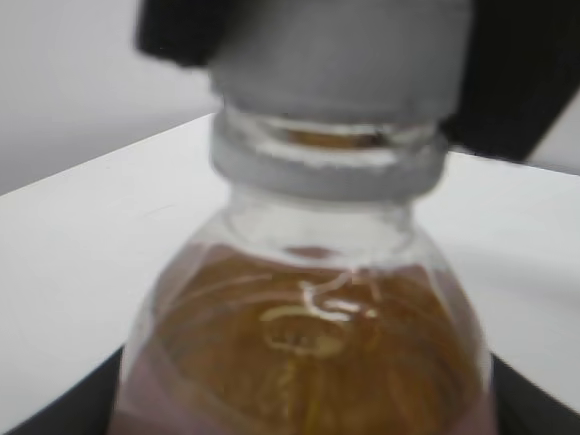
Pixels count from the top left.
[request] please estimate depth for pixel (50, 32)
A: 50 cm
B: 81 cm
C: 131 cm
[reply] A
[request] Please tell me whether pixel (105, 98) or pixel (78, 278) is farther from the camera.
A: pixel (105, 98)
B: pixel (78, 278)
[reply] A
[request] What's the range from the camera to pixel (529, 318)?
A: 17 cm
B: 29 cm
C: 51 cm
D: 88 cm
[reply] B
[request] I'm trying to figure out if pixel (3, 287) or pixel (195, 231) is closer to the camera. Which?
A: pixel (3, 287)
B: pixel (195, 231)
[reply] A
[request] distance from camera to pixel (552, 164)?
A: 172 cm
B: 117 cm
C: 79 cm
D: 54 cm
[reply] D
